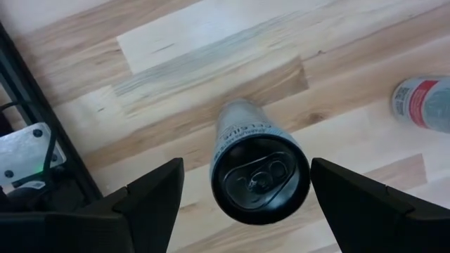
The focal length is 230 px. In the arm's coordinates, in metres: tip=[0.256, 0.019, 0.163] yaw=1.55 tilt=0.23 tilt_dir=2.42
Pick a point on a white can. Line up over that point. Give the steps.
White can: at (420, 98)
Spot straight below the gripper: (246, 166)
Error right in the image ≈ 0.204 m
Error up in the image ≈ 0.028 m
Image right, in the arm's axes = (cos(yaw), sin(yaw)) = (cos(1.55), sin(1.55)) = (0.021, 1.000)
Image up, in the arm's axes = (-sin(yaw), cos(yaw)) = (-1.000, 0.021)
Move = error right × image right + error up × image up = 0.204 × (0.021, 1.000) + 0.028 × (-1.000, 0.021) = (-0.024, 0.205) m
Target = tip + move = (0.256, 0.019) + (-0.024, 0.205) = (0.232, 0.224) m
Distance to move = √((-0.024)² + 0.205²) = 0.206 m
Already lined up (within 0.02 m)? 0.206 ≥ 0.02, so no
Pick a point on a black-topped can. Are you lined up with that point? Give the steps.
Black-topped can: at (260, 165)
Spot straight below the gripper: (246, 166)
Error right in the image ≈ 0.007 m
Error up in the image ≈ 0.001 m
Image right, in the arm's axes = (cos(yaw), sin(yaw)) = (cos(1.55), sin(1.55)) = (0.021, 1.000)
Image up, in the arm's axes = (-sin(yaw), cos(yaw)) = (-1.000, 0.021)
Move = error right × image right + error up × image up = 0.007 × (0.021, 1.000) + 0.001 × (-1.000, 0.021) = (-0.001, 0.007) m
Target = tip + move = (0.256, 0.019) + (-0.001, 0.007) = (0.255, 0.026) m
Distance to move = √((-0.001)² + 0.007²) = 0.007 m
Lined up (within 0.02 m)? 0.007 < 0.02, so yes
